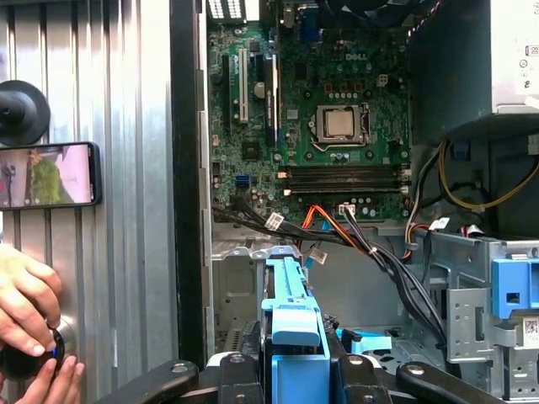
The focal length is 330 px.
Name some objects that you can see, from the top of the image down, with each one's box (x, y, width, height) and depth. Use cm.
- green computer motherboard: [208, 15, 202, 206]; 40.5 cm
- blue plastic latch: [451, 141, 20, 21]; 42.2 cm
- black smartphone: [0, 142, 102, 68]; 40.7 cm
- black cable bundle: [419, 178, 74, 32]; 41.9 cm
- black cable bundle: [212, 205, 137, 41]; 34.3 cm
- black cable bundle: [344, 210, 117, 168]; 32.2 cm
- blue plastic latch: [262, 258, 59, 89]; 13.9 cm
- blue plastic latch: [492, 259, 47, 60]; 25.8 cm
- blue plastic latch: [337, 329, 55, 25]; 22.1 cm

